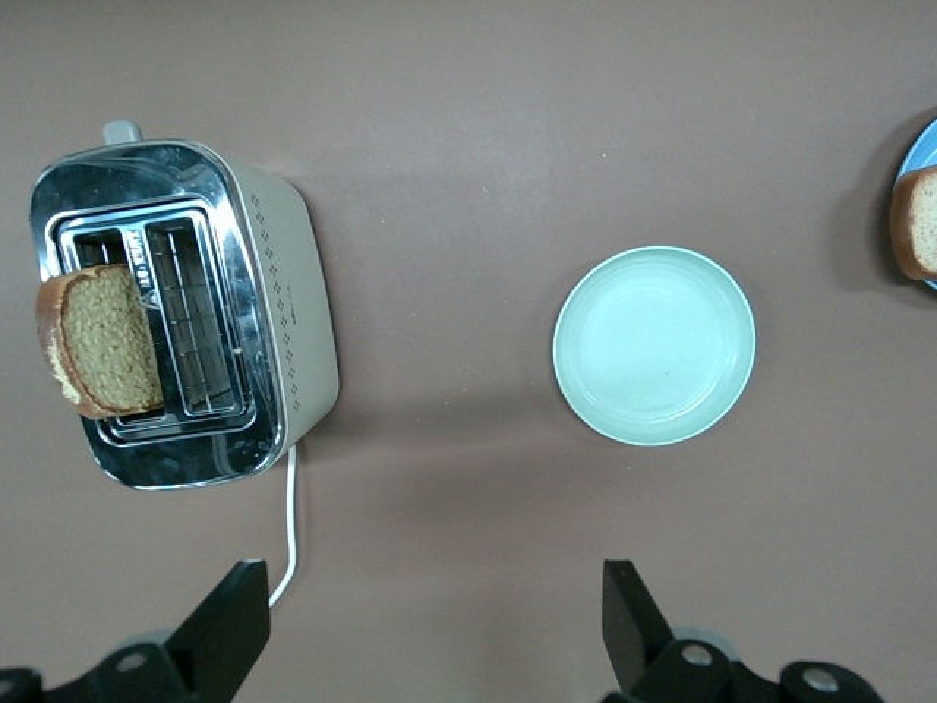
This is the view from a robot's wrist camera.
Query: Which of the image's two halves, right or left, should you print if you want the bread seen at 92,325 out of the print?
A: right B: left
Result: A: right
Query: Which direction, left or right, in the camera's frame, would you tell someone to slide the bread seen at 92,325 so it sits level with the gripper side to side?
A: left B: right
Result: B: right
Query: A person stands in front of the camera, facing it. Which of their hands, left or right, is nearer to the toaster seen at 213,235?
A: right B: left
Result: A: right
